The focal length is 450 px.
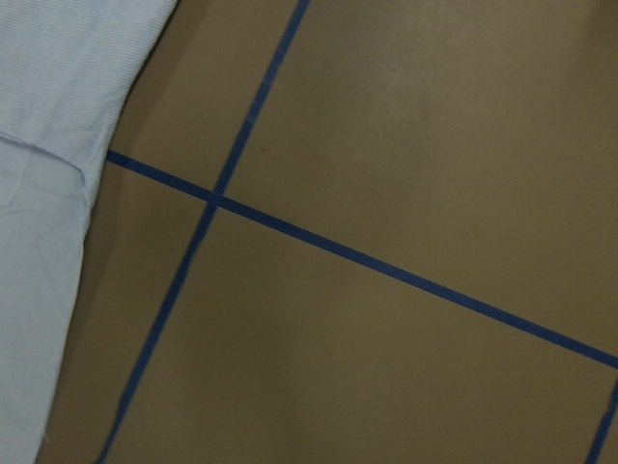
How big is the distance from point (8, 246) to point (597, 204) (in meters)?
0.53

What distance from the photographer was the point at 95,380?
0.39 metres

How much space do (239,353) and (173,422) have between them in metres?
0.08

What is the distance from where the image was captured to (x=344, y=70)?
0.40 m

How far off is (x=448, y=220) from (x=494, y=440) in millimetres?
197

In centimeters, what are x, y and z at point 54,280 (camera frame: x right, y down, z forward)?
(-22.3, 4.4, 38.9)

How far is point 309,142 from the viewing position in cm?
40.0

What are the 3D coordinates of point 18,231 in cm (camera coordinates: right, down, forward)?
(-25.5, 0.1, 39.0)

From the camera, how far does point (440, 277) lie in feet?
1.30

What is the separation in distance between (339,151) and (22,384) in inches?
13.47

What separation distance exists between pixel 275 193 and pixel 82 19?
0.769ft

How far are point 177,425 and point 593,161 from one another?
43.9cm

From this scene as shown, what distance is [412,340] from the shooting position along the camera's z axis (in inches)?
15.51

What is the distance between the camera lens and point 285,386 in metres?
0.39

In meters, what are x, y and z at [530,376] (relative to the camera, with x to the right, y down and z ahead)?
(0.195, 0.129, 0.394)

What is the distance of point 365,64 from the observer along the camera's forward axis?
0.40m

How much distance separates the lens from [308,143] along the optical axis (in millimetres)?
400

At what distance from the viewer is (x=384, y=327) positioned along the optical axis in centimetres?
39.4
